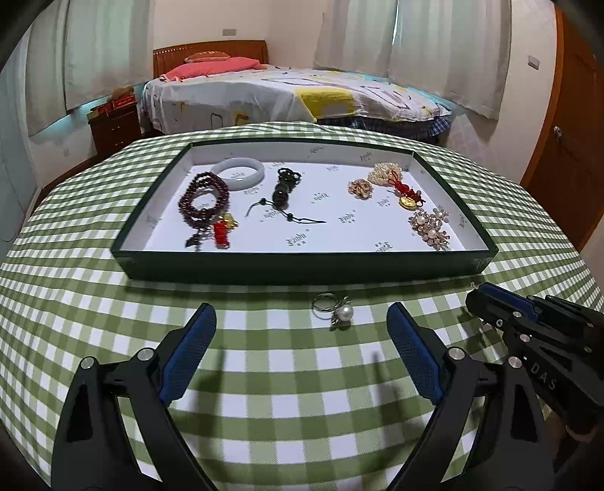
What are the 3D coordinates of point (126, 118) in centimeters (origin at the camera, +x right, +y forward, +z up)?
(-144.1, 128.1, 102.2)

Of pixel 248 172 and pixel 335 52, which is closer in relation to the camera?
pixel 248 172

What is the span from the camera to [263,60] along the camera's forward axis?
212.3 centimetres

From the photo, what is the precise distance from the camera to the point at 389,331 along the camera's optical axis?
0.107 m

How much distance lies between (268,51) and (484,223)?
2.969 m

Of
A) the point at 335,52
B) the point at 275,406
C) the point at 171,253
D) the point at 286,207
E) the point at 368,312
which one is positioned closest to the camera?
the point at 275,406

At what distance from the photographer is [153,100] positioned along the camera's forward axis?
1.263 meters

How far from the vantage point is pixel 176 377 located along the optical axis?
65 mm

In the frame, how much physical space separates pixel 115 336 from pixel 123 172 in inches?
11.94

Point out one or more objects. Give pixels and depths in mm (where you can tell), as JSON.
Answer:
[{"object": "pearl ring", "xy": [338, 312]}, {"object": "tray", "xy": [302, 267], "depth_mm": 148}, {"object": "green-checked table", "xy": [95, 301]}, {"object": "bed", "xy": [287, 94], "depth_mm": 481}]

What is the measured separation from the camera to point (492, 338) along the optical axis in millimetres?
132

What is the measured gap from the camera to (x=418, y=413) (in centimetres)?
10.0

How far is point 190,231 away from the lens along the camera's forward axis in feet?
0.642

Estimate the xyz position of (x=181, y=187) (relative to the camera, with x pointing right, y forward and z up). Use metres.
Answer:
(-0.146, 0.249, 0.068)

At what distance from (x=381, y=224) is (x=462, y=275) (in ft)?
0.314

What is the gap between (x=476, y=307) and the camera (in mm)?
129

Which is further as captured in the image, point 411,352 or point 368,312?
point 368,312

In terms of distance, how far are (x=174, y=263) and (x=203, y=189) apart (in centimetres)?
13.6
